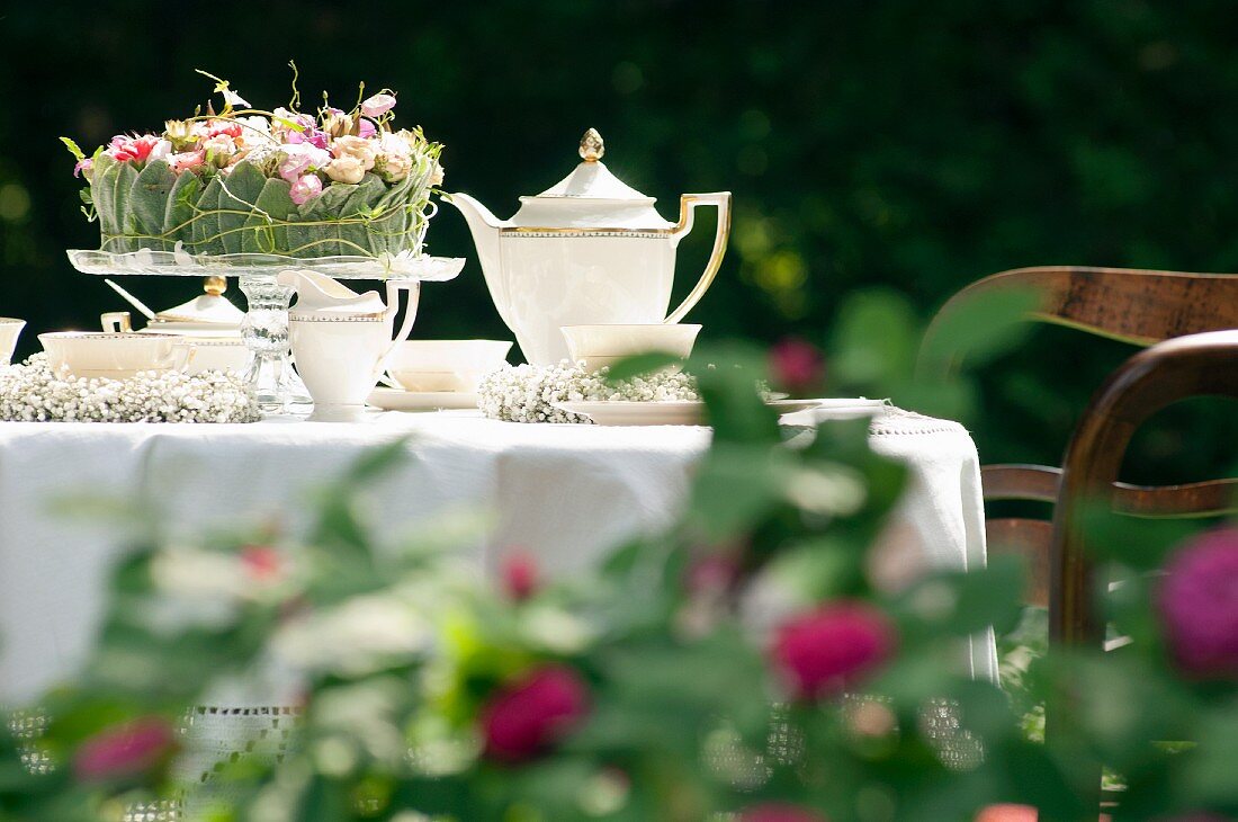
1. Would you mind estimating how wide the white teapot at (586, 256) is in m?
Around 0.19 meters across.
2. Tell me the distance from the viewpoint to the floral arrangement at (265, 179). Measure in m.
About 1.61 meters.
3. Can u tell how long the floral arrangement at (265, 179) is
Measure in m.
Around 0.26 meters, longest side.
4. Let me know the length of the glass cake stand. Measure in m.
Around 0.28 meters long.
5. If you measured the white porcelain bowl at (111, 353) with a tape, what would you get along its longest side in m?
I make the white porcelain bowl at (111, 353) about 0.10 meters.
